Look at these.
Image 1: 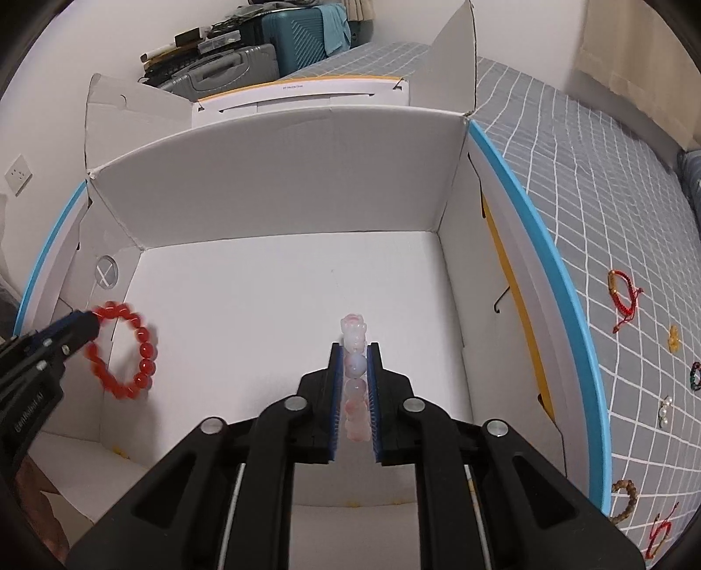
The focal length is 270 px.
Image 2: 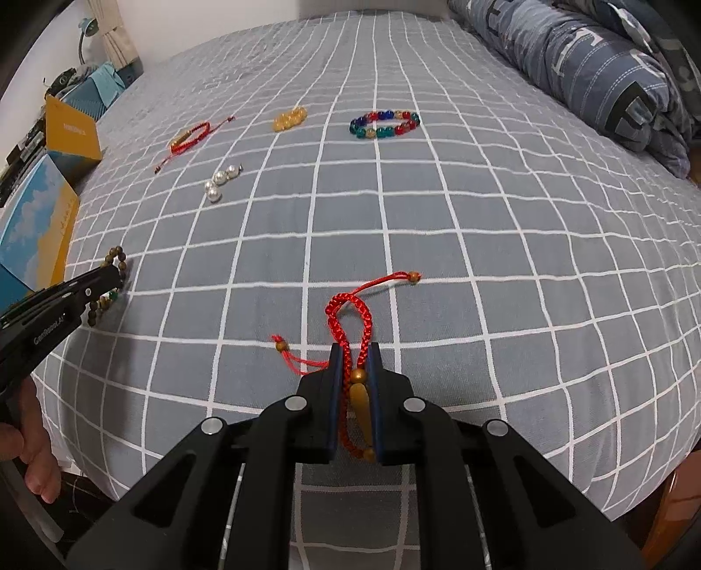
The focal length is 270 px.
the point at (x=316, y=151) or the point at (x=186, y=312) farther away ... The point at (x=316, y=151)
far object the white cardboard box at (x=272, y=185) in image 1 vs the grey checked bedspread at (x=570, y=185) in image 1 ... The grey checked bedspread
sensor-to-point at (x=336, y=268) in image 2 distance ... 162 mm
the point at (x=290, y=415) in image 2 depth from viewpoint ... 66 mm
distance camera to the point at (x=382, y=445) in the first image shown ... 62 mm
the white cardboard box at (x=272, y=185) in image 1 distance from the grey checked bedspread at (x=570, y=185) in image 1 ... 467 mm
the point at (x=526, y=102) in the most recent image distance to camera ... 304 mm
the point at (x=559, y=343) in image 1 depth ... 82 mm
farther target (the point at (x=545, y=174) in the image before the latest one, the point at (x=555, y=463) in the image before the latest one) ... The point at (x=545, y=174) in the image before the latest one
